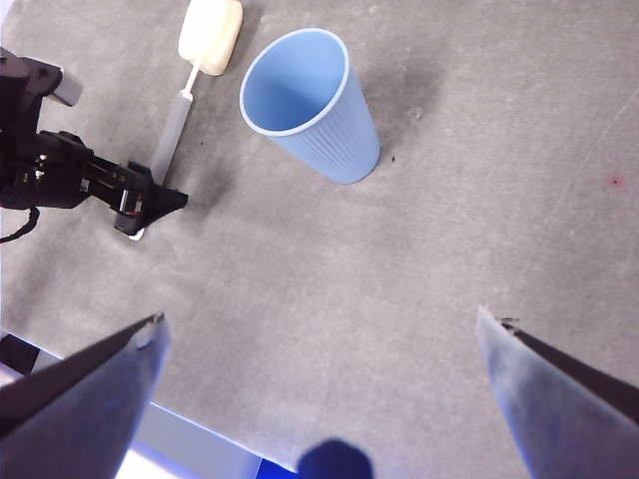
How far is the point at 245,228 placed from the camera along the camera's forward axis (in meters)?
0.418

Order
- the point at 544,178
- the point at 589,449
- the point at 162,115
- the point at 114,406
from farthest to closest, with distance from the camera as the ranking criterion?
the point at 162,115 > the point at 544,178 > the point at 114,406 > the point at 589,449

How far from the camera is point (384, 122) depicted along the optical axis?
1.281ft

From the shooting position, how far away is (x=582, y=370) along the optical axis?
3.18 inches

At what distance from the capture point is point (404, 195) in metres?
0.363

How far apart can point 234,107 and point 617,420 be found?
18.18 inches

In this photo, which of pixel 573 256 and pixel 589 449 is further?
pixel 573 256

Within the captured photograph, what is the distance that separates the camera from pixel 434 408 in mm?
81

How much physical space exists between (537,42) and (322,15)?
0.692 feet

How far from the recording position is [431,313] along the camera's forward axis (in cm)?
32.6

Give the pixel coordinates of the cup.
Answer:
(315,105)

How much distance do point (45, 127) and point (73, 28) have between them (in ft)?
0.528

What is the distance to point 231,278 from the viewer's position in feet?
1.333

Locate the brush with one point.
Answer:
[172, 130]

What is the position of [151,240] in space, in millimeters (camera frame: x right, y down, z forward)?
(-179, 3, 460)

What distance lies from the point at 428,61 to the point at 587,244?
202 mm

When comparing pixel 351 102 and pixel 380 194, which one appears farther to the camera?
pixel 380 194

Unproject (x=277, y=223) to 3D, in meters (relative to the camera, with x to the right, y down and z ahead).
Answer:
(-0.045, -0.014, 0.405)

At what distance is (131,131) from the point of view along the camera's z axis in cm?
52.4
